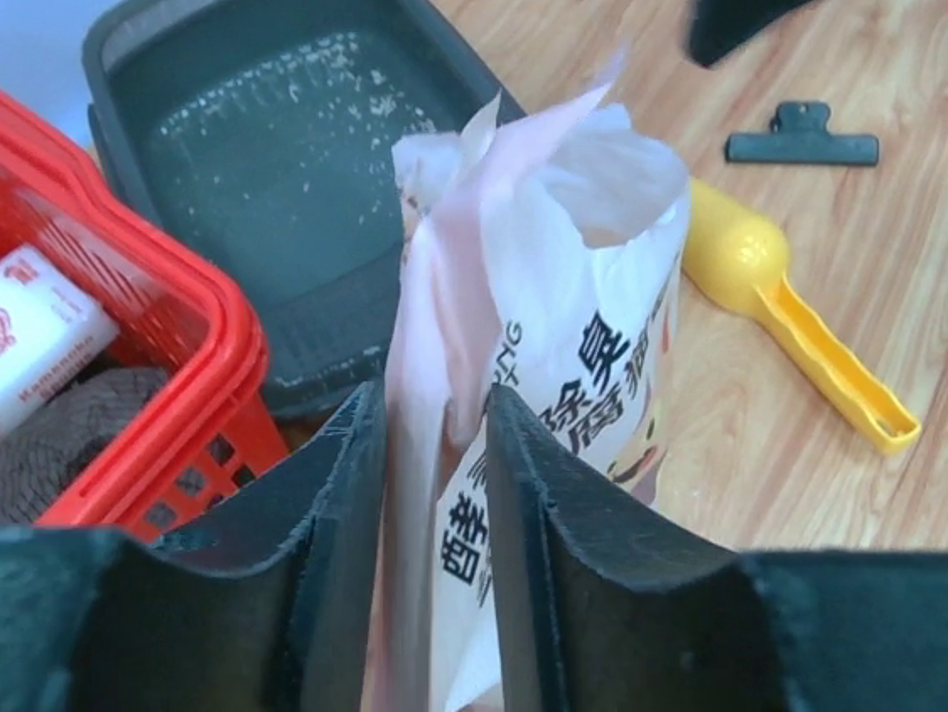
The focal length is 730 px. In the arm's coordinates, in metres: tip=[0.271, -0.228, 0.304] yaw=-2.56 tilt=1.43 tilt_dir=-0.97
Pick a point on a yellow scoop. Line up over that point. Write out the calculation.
Yellow scoop: pixel (739, 252)
Going straight down, the gripper lands at: (434, 399)
Offset right in the image ≈ 0.143 m
Offset up in the image ≈ 0.198 m
Image right, in the arm's axes = (cos(yaw), sin(yaw)) = (cos(-2.56), sin(-2.56)) = (-0.836, -0.549)
Image up, in the arm's axes = (-sin(yaw), cos(yaw)) = (0.549, -0.836)
Move = offset right · image right + offset up · image up = 0.143 · (-0.836, -0.549) + 0.198 · (0.549, -0.836) = (-0.011, -0.244) m
Target = tip + move = (0.271, -0.228) + (-0.011, -0.244) = (0.260, -0.472) m
Distance to move = √((-0.011)² + (-0.244)²) = 0.244 m
Lined up before moving (within 0.02 m)? 0.244 ≥ 0.02, so no
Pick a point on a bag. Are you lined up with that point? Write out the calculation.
Bag: pixel (515, 319)
Going straight down, the gripper lands at: (434, 399)
Offset right in the image ≈ 0.017 m
Offset up in the image ≈ 0.015 m
Image right, in the arm's axes = (cos(yaw), sin(yaw)) = (cos(-2.56), sin(-2.56)) = (-0.836, -0.549)
Image up, in the arm's axes = (-sin(yaw), cos(yaw)) = (0.549, -0.836)
Move = offset right · image right + offset up · image up = 0.017 · (-0.836, -0.549) + 0.015 · (0.549, -0.836) = (-0.006, -0.022) m
Target = tip + move = (0.271, -0.228) + (-0.006, -0.022) = (0.265, -0.250) m
Distance to move = √((-0.006)² + (-0.022)²) = 0.023 m
Lined up (within 0.02 m)? 0.023 ≥ 0.02, so no
